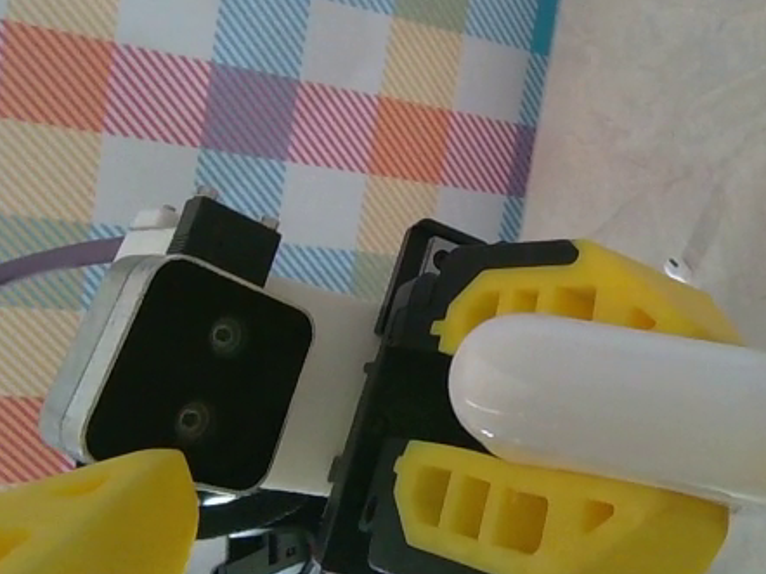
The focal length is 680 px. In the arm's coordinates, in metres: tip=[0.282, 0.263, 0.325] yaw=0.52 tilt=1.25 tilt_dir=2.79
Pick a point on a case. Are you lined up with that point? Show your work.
Case: at (628, 404)
Where the gripper would land, going straight down: (581, 480)
Error right in the picture ~ 0.010 m
Error up in the picture ~ 0.009 m
Picture right, in the arm's axes = (cos(yaw), sin(yaw)) = (cos(0.52), sin(0.52)) = (0.868, 0.497)
Picture up, in the arm's axes = (-sin(yaw), cos(yaw)) = (-0.497, 0.868)
Move = error right * picture right + error up * picture up = 0.010 * (0.868, 0.497) + 0.009 * (-0.497, 0.868) = (0.004, 0.013) m
Target = tip + move = (0.282, 0.263) + (0.004, 0.013) = (0.286, 0.276) m
Length of the move = sqrt(0.004**2 + 0.013**2) = 0.014 m
Lined up (within 0.02 m)? 0.014 < 0.02, so yes
